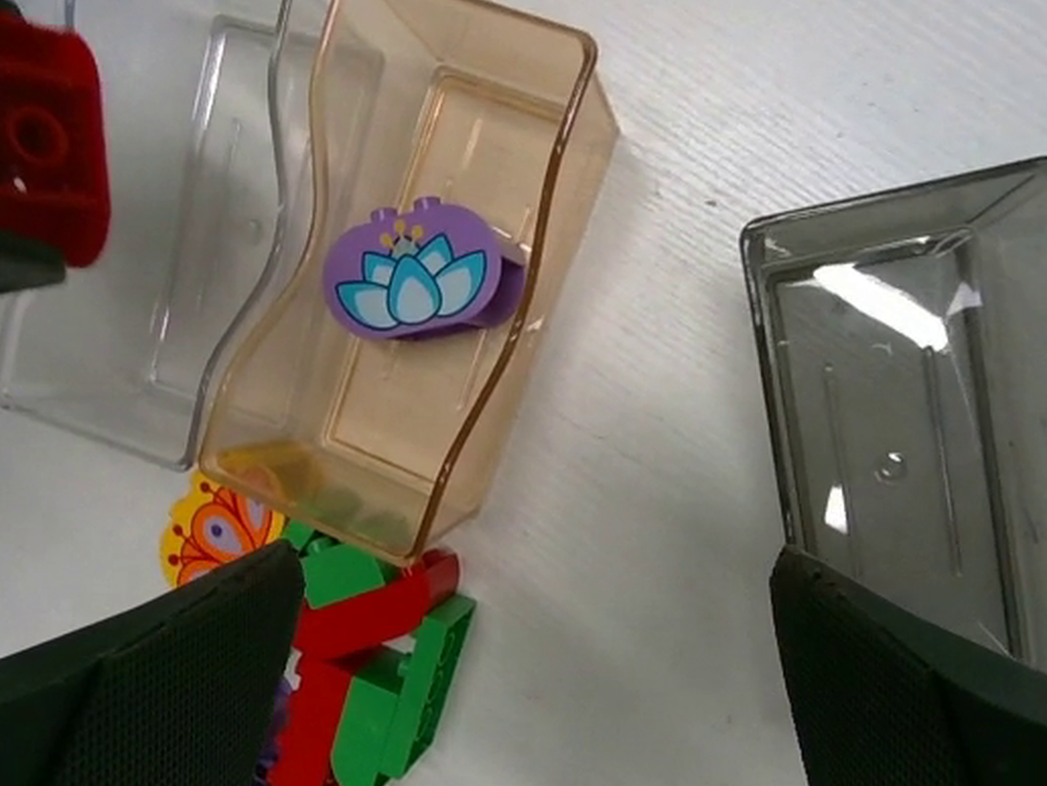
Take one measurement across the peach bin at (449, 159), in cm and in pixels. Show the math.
True size ≈ 8.7 cm
Edges: (303, 238), (548, 317)
Size in the image = √((548 - 303)² + (317 - 238)²) = 257 px
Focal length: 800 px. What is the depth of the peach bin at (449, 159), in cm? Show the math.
Depth = focal length · true size / size in the image = 800 · 8.7 / 257 = 27.1 cm
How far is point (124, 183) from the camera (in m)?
0.32
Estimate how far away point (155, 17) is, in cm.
30.9
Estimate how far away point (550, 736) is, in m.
0.31
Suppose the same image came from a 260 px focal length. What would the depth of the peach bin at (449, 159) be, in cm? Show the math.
Depth = focal length · true size / size in the image = 260 · 8.7 / 257 = 8.8 cm
